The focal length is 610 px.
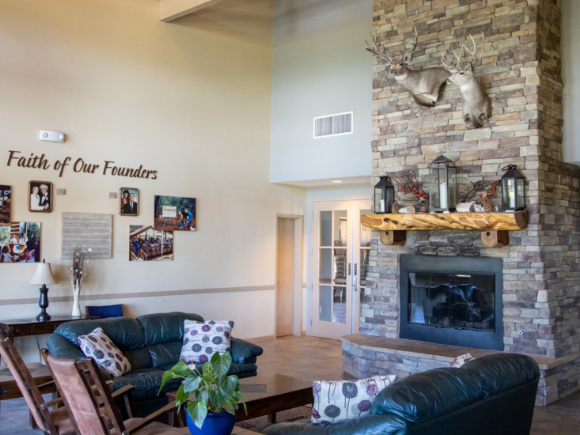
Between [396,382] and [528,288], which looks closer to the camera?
[396,382]

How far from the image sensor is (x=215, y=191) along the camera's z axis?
9000 mm

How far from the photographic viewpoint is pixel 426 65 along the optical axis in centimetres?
715

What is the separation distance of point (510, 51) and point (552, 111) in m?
0.81

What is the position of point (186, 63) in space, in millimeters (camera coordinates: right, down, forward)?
(-1475, -2190, 8684)

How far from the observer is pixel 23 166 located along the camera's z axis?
703 cm

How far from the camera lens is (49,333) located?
22.0ft

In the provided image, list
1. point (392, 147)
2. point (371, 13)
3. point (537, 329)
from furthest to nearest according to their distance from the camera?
point (371, 13)
point (392, 147)
point (537, 329)

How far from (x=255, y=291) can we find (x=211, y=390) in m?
6.50

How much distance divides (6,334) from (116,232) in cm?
192

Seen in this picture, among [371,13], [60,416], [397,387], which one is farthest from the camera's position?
[371,13]

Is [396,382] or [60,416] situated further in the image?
[60,416]

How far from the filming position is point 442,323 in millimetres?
7025

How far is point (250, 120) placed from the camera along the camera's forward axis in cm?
948

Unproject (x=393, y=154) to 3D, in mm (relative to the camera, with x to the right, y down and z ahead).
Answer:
(1255, -761, 7386)

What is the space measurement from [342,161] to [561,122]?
3.04m

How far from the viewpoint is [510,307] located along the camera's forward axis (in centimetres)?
643

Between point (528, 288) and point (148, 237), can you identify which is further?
point (148, 237)

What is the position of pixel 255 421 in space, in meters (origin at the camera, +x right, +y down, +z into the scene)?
(-0.31, 1.84, 5.48)

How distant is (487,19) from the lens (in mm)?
6671

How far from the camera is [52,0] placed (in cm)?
732

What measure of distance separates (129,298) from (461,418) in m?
5.65

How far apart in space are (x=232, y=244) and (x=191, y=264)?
2.59 feet
